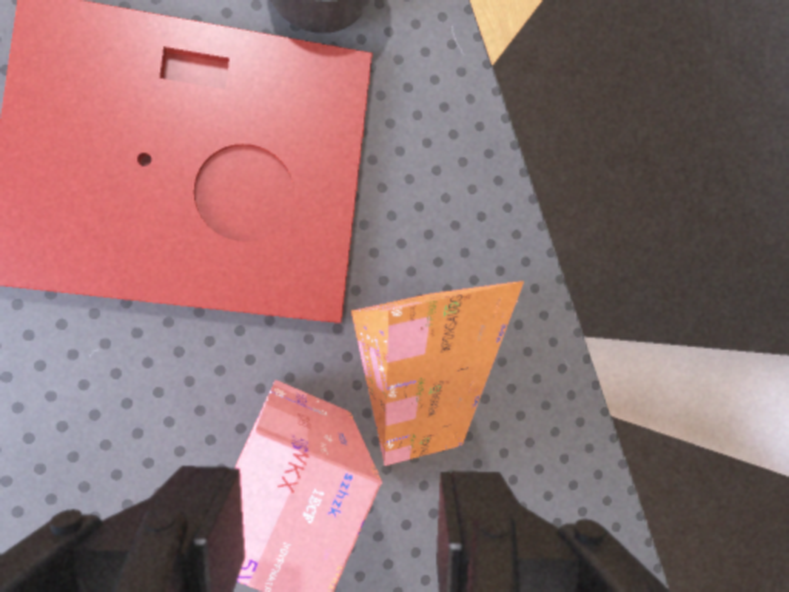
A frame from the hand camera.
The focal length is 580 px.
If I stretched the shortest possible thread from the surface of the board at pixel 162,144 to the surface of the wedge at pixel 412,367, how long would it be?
0.005 meters
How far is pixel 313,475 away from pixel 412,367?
0.054 meters
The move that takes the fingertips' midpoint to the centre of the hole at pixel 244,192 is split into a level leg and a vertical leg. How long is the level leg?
0.105 meters
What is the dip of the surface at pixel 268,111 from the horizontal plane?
0°
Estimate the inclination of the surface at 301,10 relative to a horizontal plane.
86°
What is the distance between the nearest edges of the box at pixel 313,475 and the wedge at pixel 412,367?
0.012 meters
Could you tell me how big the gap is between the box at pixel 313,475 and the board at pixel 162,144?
0.032 meters
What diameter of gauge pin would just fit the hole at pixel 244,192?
0.048 meters
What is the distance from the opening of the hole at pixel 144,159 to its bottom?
0.006 meters
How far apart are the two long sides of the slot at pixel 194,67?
0.016 meters
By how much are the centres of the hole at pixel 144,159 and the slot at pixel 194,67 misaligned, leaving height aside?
0.051 meters
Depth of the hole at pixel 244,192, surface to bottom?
0.004 meters
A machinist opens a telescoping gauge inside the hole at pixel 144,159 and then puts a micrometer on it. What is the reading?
0.007 meters
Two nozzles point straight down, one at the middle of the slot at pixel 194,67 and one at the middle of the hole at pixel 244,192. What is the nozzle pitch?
0.065 meters
